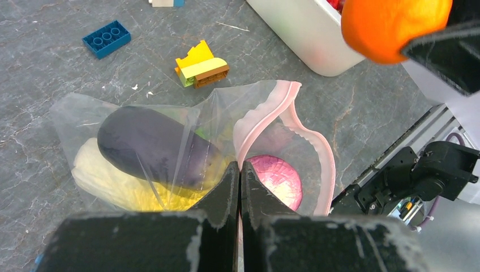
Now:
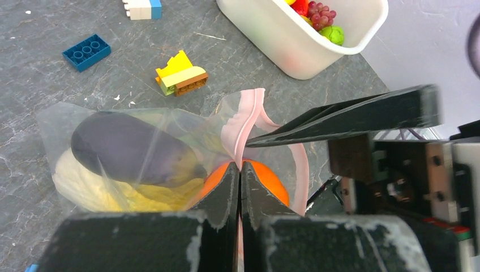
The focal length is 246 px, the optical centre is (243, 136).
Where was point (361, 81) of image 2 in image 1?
[391, 81]
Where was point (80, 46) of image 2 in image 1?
[100, 32]
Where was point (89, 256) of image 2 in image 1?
on the gripper
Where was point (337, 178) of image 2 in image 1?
[359, 183]
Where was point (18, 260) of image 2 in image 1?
[31, 248]
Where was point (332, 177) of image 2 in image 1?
[354, 181]
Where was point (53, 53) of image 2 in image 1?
[73, 39]
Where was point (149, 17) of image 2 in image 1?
[171, 5]
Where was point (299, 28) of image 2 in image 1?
[331, 20]
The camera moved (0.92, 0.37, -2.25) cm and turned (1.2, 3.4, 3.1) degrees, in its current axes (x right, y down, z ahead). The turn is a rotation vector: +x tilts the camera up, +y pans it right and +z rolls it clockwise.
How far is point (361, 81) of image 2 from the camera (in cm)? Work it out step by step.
Match in image 1: (391, 81)
Lens distortion: small
With the camera's turn undone = (391, 81) rotated by (-1.2, -3.4, -3.1) degrees = (368, 81)
Shift in x = 368 - 361 = 7 px, too small to triangulate
Depth ≈ 64.4 cm
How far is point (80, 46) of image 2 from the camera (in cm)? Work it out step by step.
Match in image 1: (100, 32)
Lens distortion: small
With the camera's turn undone = (100, 32) rotated by (-1.2, -3.4, -3.1) degrees = (76, 43)
Shift in x = 76 - 80 = -4 px, too small to triangulate
Depth ≈ 39.7 cm
